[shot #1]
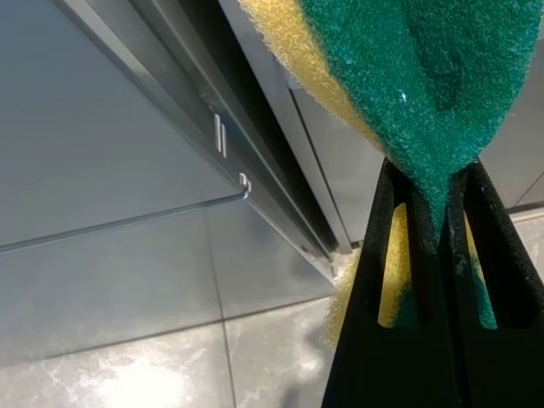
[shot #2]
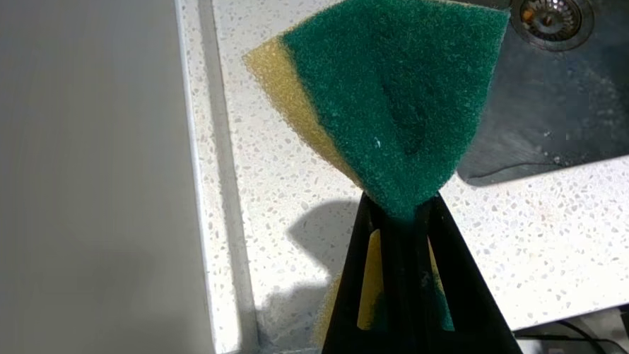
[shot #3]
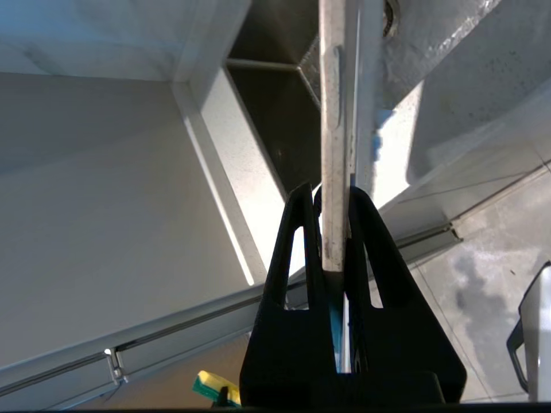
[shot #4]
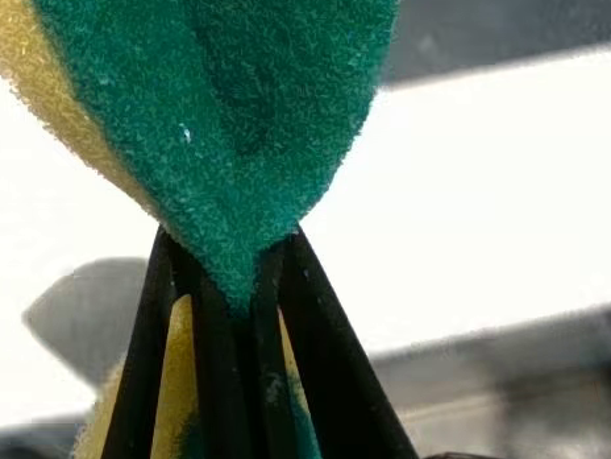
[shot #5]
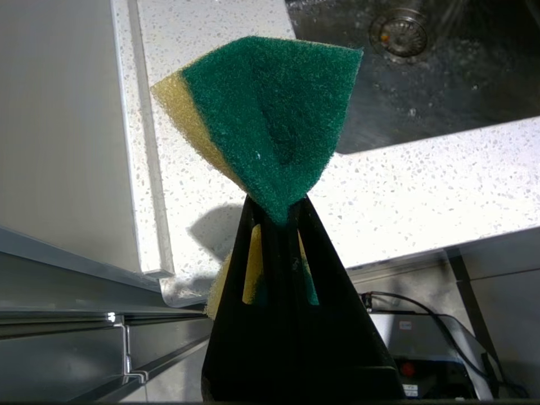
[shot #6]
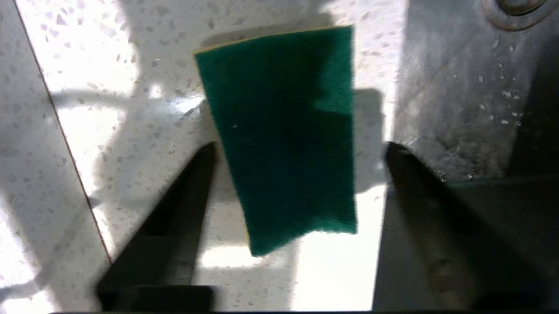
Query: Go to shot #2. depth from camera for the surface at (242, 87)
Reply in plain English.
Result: The camera depth at the surface at (242, 87) is 0.356m.
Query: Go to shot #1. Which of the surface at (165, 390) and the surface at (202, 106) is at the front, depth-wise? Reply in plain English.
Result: Between the surface at (165, 390) and the surface at (202, 106), the one more in the foreground is the surface at (202, 106).
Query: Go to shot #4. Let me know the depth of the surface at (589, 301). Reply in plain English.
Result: From the lens, the surface at (589, 301) is about 0.338m away.
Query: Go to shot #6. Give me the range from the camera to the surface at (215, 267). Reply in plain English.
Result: The camera depth at the surface at (215, 267) is 0.163m.
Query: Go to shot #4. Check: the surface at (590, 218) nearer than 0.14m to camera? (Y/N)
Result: N
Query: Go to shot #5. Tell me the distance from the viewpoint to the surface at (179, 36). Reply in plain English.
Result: The surface at (179, 36) sits 0.365m from the camera.
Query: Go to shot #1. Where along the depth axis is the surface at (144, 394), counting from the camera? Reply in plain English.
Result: Measured from the camera, the surface at (144, 394) is 1.135m away.
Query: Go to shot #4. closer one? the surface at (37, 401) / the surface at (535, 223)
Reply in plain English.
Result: Comparing how far the surface at (37, 401) and the surface at (535, 223) are from the camera, the nearer is the surface at (37, 401).
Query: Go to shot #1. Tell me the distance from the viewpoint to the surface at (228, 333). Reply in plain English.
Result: Relative to the camera, the surface at (228, 333) sits at a depth of 1.140m.
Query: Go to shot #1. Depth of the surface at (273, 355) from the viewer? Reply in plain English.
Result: From where the picture was taken, the surface at (273, 355) is about 1.110m away.
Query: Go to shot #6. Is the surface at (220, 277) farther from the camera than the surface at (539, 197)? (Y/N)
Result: N
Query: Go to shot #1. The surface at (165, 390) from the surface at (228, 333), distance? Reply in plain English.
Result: In the real scene, the surface at (165, 390) and the surface at (228, 333) are separated by 0.150m, point to point.
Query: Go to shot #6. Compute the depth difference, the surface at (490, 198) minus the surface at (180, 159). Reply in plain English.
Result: The distance from the camera to the surface at (490, 198) exceeds that to the surface at (180, 159) by 0.257m.
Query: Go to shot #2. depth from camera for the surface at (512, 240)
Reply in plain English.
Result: The picture puts the surface at (512, 240) at a depth of 0.303m.
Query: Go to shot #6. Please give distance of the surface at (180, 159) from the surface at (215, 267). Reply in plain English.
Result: In the real scene, the surface at (180, 159) and the surface at (215, 267) are separated by 0.069m, point to point.
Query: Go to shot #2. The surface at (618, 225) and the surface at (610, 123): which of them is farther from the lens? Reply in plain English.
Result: Of the surface at (618, 225) and the surface at (610, 123), the one with the larger depth is the surface at (610, 123).
